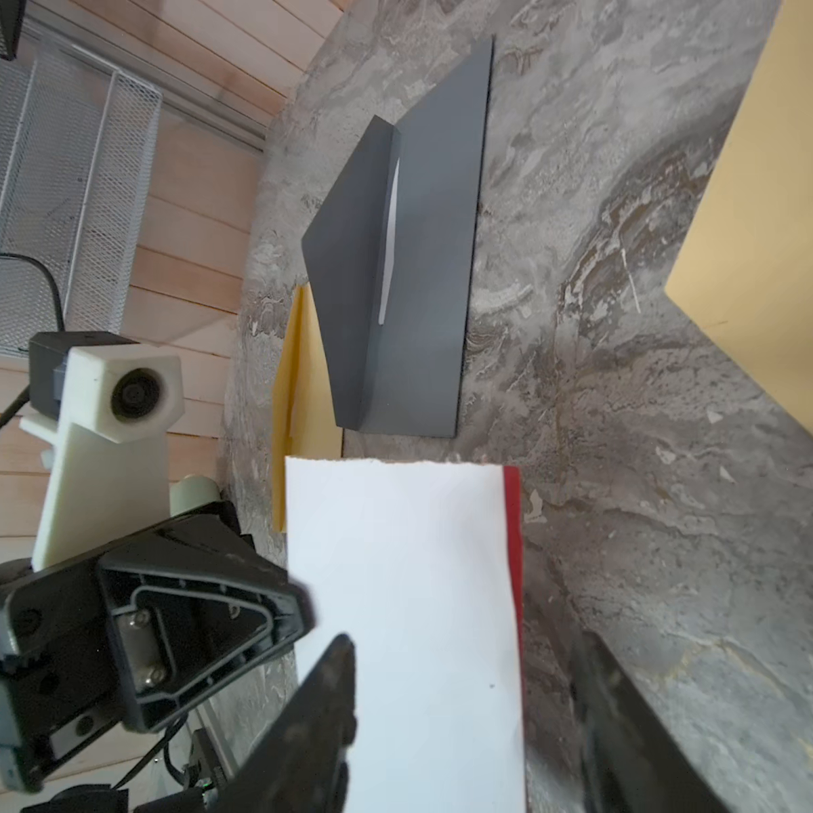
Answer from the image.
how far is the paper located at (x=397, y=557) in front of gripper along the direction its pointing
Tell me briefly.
Estimated 3.5cm.
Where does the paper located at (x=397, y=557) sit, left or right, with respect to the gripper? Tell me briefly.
Left, no doubt.
